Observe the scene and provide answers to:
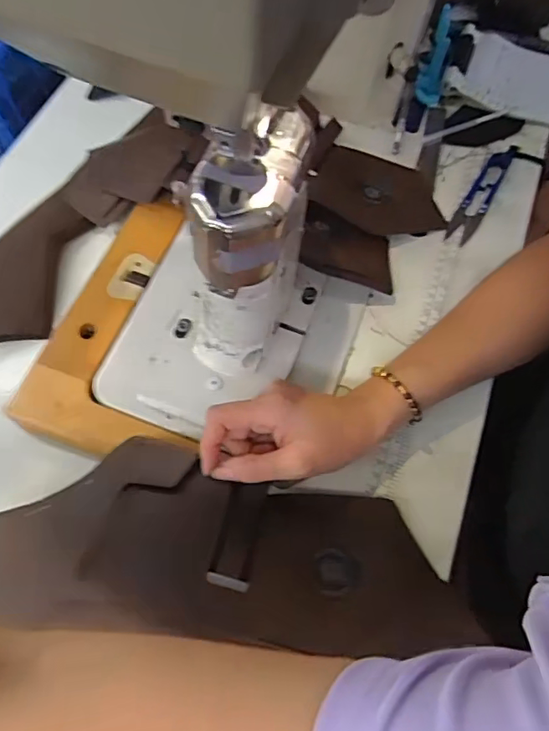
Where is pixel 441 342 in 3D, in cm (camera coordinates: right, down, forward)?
(12.4, -1.7, 40.1)

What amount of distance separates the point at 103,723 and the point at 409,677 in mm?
107

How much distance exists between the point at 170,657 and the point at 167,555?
156mm

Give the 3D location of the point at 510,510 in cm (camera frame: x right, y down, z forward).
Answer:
(16.5, 10.2, 37.9)

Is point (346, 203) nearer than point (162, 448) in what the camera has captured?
No

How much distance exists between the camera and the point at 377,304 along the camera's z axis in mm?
463

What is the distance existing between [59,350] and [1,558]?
0.157 metres

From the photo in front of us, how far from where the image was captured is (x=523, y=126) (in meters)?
0.537

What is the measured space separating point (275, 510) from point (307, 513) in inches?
0.88

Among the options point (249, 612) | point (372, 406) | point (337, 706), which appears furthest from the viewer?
point (372, 406)

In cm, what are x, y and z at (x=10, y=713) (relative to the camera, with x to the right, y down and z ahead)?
(-9.3, 12.2, 18.9)

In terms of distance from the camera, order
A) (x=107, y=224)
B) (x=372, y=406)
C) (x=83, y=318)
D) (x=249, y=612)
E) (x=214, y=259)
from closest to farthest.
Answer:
1. (x=214, y=259)
2. (x=249, y=612)
3. (x=372, y=406)
4. (x=83, y=318)
5. (x=107, y=224)

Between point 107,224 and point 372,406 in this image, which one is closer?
point 372,406

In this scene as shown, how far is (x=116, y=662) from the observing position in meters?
0.204

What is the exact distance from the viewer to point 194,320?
0.439 metres

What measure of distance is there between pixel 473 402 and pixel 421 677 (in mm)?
267

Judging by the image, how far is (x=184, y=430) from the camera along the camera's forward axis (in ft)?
1.338

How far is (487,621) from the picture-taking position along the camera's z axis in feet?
1.125

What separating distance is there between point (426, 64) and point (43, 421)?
521mm

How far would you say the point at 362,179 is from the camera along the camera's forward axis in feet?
1.651

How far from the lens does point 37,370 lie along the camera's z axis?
0.421m

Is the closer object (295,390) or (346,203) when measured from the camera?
(295,390)

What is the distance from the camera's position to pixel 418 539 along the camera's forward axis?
0.376 m
